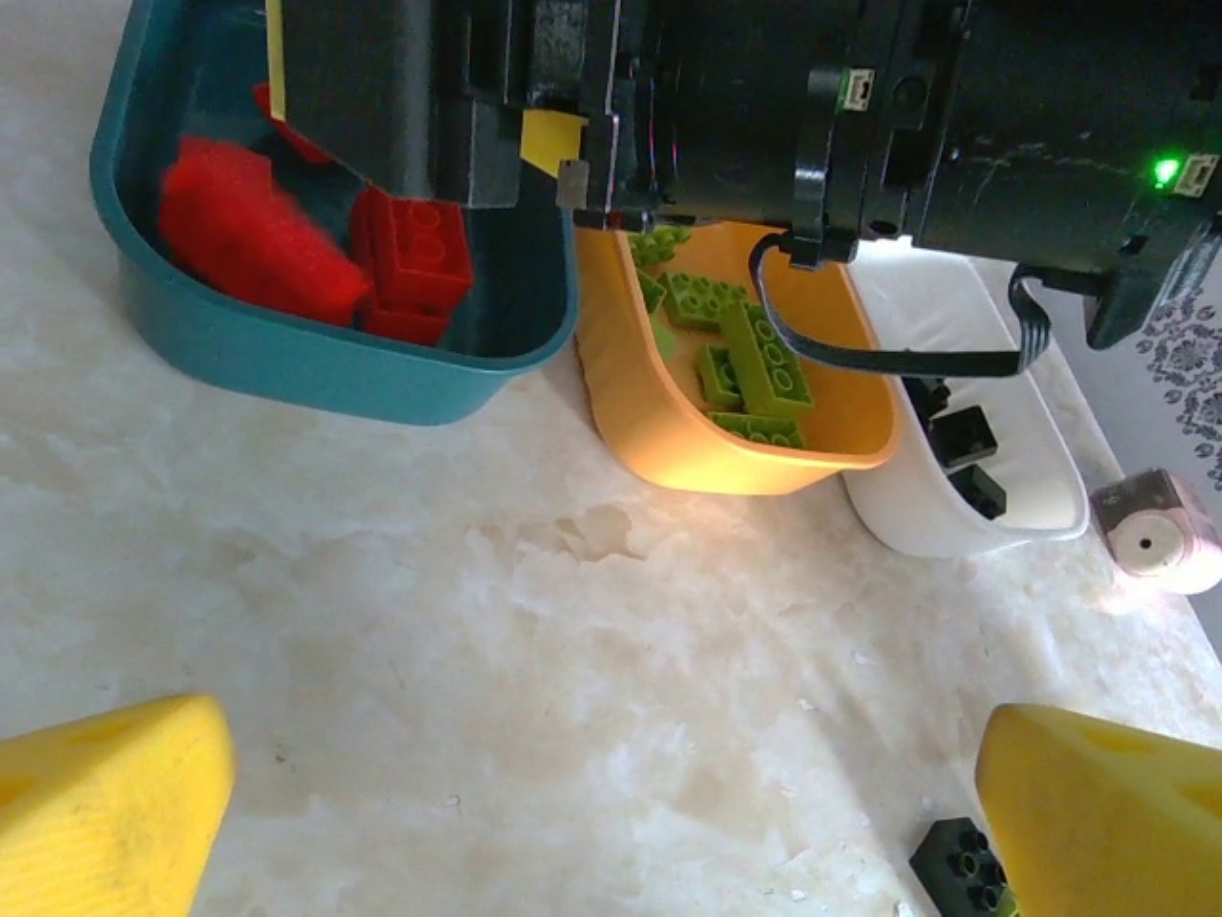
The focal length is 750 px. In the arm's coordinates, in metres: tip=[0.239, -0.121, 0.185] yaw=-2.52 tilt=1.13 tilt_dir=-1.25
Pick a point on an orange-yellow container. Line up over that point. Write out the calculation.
Orange-yellow container: pixel (652, 421)
Going straight down, the gripper lands at: (284, 859)
Gap right in the image ≈ 0.102 m
Gap up in the image ≈ 0.170 m
Image right, in the arm's axes = (cos(yaw), sin(yaw)) = (cos(-2.52), sin(-2.52)) = (-0.813, -0.582)
Image up, in the arm's axes = (-sin(yaw), cos(yaw)) = (0.582, -0.813)
Move = gap right · image right + gap up · image up = 0.102 · (-0.813, -0.582) + 0.170 · (0.582, -0.813) = (0.016, -0.198) m
Goal = tip + move = (0.239, -0.121) + (0.016, -0.198) = (0.255, -0.319) m
Length of the move = √(0.016² + (-0.198)²) = 0.199 m
Already lined up (within 0.02 m)? 0.199 ≥ 0.02, so no
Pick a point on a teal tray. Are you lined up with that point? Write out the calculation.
Teal tray: pixel (193, 56)
Going straight down, the gripper lands at: (284, 859)
Gap right in the image ≈ -0.114 m
Gap up in the image ≈ 0.302 m
Image right, in the arm's axes = (cos(yaw), sin(yaw)) = (cos(-2.52), sin(-2.52)) = (-0.813, -0.582)
Image up, in the arm's axes = (-sin(yaw), cos(yaw)) = (0.582, -0.813)
Move = gap right · image right + gap up · image up = -0.114 · (-0.813, -0.582) + 0.302 · (0.582, -0.813) = (0.268, -0.179) m
Goal = tip + move = (0.239, -0.121) + (0.268, -0.179) = (0.507, -0.300) m
Length of the move = √(0.268² + (-0.179)²) = 0.322 m
Lined up (within 0.02 m)? 0.322 ≥ 0.02, so no
